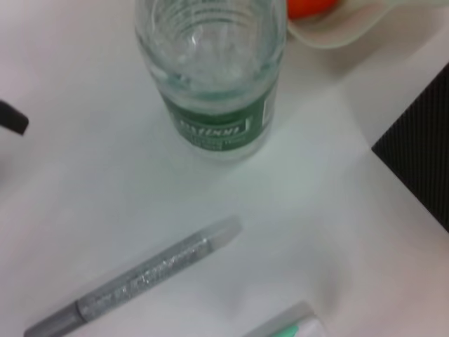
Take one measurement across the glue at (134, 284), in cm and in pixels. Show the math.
Physical span ≈ 1.4 cm
Endpoints: (127, 271), (139, 293)
Apparent span = sqrt((139 - 127)^2 + (293 - 271)^2) = 25 px
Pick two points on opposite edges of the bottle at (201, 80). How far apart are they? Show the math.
Physical span ≈ 5.3 cm
Endpoints: (153, 80), (277, 80)
Apparent span = 277 - 153 = 124 px
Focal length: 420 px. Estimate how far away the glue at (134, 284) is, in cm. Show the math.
Distance from the camera = focal length * physical span / apparent span = 420 * 1.4 / 25 = 23.5 cm
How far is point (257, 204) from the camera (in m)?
0.252
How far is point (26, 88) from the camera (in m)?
0.277
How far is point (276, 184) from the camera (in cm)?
25.5
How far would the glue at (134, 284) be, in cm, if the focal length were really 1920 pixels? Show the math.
Distance from the camera = focal length * physical span / apparent span = 1920 * 1.4 / 25 = 107.5 cm
